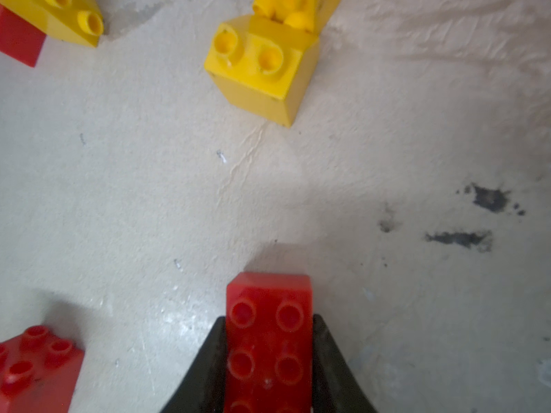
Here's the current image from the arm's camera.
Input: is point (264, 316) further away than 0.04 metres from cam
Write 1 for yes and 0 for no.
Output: 1
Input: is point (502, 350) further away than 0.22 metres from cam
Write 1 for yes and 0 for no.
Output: 0
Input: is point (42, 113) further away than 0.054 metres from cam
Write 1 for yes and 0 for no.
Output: 1
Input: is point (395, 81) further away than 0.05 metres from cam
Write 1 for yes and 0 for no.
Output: 1
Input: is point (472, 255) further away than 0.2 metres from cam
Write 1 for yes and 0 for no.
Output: 0
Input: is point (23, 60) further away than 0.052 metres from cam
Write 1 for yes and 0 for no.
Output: 1
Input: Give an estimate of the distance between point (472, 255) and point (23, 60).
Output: approximately 0.233 metres
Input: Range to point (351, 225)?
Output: approximately 0.101 metres
